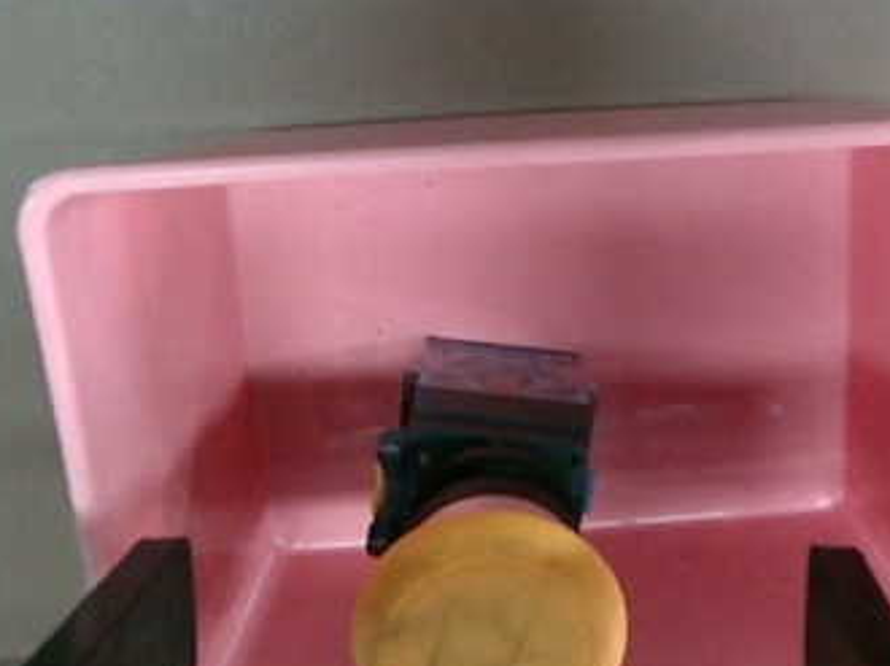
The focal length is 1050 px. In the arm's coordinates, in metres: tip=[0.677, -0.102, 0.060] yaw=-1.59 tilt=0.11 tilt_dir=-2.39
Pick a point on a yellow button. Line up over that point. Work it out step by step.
Yellow button: pixel (492, 618)
Where the gripper would land: (509, 572)
Offset right in the picture ≈ -0.002 m
Offset up in the picture ≈ 0.004 m
Picture right, in the arm's axes = (cos(yaw), sin(yaw)) = (cos(-1.59), sin(-1.59)) = (-0.019, -1.000)
Picture up, in the arm's axes = (-sin(yaw), cos(yaw)) = (1.000, -0.019)
Move = offset right × picture right + offset up × picture up = -0.002 × (-0.019, -1.000) + 0.004 × (1.000, -0.019) = (0.004, 0.002) m
Goal = tip + move = (0.677, -0.102) + (0.004, 0.002) = (0.681, -0.100) m
Distance to move = √(0.004² + 0.002²) = 0.004 m
Lined up before moving (within 0.02 m)? 0.004 < 0.02, so yes
